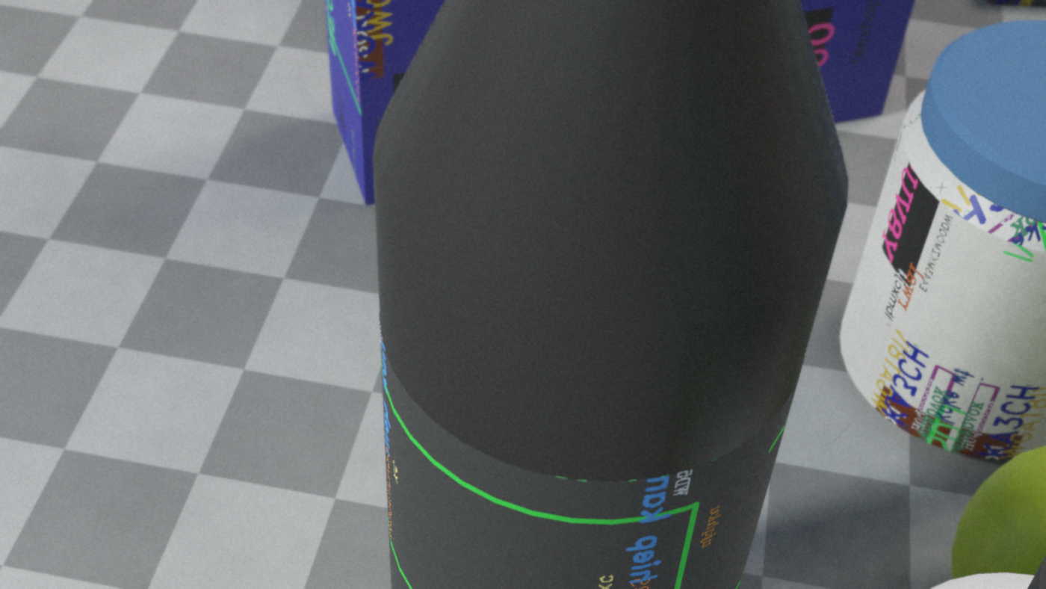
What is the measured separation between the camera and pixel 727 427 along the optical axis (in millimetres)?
221

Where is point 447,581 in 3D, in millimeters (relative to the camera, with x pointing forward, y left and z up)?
(260, 14, -54)

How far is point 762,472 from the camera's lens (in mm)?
246

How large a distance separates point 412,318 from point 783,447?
0.228 metres

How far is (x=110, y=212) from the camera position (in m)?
0.479

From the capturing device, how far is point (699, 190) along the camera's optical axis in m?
0.190

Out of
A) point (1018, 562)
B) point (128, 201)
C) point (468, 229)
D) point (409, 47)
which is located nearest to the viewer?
point (468, 229)

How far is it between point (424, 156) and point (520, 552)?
76 millimetres

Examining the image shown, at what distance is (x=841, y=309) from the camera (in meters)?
0.462

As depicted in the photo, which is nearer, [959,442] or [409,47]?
[959,442]

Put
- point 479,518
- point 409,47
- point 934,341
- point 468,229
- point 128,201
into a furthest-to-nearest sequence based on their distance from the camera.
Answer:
point 128,201 > point 409,47 > point 934,341 > point 479,518 > point 468,229

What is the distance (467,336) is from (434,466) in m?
0.039

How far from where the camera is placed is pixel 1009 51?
38.1 cm

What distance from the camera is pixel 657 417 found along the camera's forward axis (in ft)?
0.696

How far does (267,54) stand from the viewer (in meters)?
0.545

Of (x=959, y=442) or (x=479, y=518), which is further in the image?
(x=959, y=442)

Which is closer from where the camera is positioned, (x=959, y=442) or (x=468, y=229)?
(x=468, y=229)

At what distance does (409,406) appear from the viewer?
23.5 cm

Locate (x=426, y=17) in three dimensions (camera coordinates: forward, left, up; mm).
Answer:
(438, 30, 87)

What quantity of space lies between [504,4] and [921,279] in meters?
0.229

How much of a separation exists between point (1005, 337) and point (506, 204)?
0.228 meters

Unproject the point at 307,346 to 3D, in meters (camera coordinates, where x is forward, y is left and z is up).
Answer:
(0.440, 0.068, -0.016)

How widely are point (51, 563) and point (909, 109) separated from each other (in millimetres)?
270
